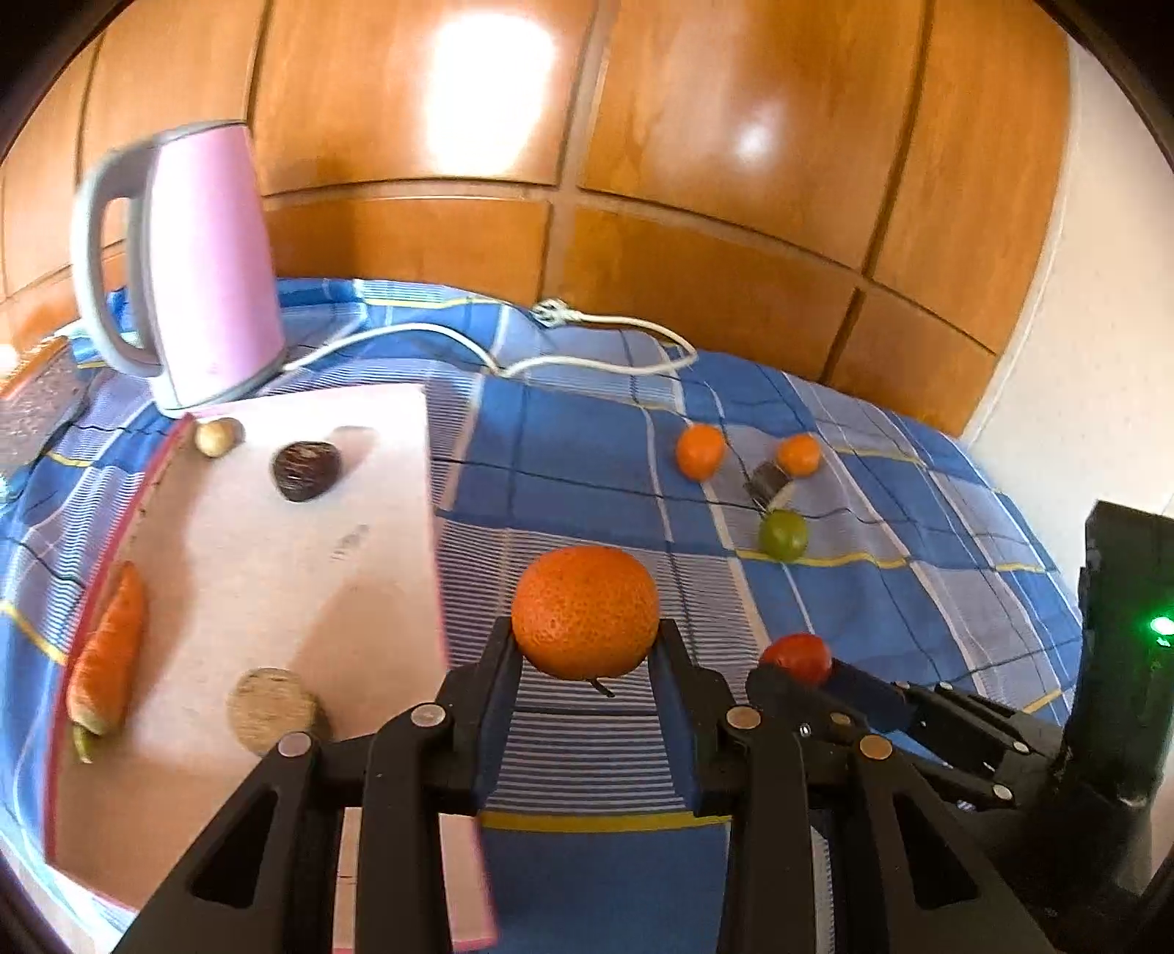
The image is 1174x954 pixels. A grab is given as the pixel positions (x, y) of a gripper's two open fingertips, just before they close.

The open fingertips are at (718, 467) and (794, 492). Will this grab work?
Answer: No

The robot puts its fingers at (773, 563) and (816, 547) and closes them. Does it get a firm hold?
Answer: No

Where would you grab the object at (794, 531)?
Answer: [[745, 528], [809, 538]]

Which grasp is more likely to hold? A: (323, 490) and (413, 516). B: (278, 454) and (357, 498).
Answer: B

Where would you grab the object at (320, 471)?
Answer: [[259, 496], [358, 465]]

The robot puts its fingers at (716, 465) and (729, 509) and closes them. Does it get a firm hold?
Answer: No

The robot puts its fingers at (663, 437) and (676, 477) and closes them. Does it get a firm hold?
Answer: No

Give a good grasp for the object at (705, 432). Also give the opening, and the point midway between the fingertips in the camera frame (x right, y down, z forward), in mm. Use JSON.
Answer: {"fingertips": [[670, 464], [727, 464]], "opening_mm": 48, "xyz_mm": [82, -33, 307]}

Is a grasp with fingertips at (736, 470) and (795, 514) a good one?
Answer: Yes

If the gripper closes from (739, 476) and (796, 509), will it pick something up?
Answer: Yes

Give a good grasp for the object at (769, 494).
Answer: [[737, 470], [801, 509]]

